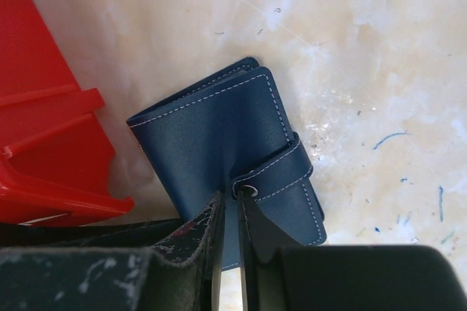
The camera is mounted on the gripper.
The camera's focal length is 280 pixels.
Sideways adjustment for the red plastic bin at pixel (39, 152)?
6.9 centimetres to the left
